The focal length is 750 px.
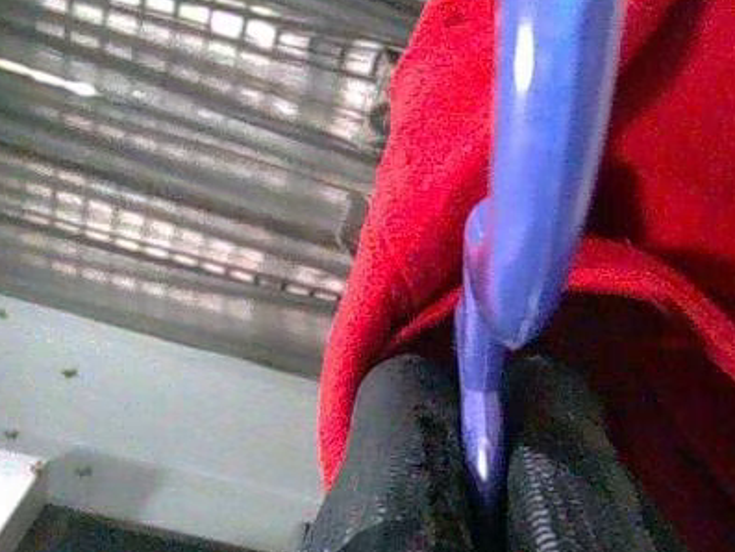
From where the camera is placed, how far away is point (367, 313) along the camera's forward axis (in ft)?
0.320

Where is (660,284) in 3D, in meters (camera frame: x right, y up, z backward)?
(0.037, -0.001, -0.092)

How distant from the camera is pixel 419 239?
9.5 cm

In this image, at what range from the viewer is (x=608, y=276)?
92 millimetres

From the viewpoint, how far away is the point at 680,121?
0.368 ft

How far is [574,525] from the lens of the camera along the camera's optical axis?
2.38 inches

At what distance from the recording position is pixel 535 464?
2.63 inches

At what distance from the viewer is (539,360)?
0.084 meters

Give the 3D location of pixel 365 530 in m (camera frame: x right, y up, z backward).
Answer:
(0.000, -0.021, -0.061)

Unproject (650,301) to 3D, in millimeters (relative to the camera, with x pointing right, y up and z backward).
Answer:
(37, -3, -96)

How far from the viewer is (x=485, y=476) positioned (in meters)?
0.069

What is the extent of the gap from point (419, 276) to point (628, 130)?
4.3cm

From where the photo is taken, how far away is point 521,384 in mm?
78
